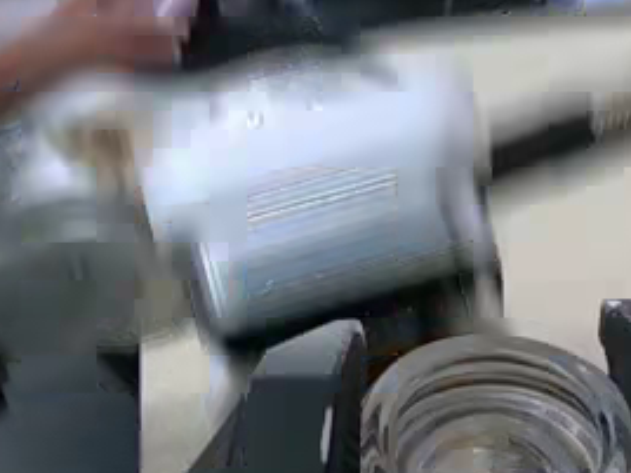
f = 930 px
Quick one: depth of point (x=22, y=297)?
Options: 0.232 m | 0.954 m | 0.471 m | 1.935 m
0.232 m
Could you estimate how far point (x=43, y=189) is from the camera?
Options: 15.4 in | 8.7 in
8.7 in
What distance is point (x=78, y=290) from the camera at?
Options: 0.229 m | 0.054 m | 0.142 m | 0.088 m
0.229 m
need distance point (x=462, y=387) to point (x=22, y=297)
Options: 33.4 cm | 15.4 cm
15.4 cm
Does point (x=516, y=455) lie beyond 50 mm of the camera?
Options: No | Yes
Yes
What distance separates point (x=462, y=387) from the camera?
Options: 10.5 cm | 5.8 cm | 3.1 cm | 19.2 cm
10.5 cm
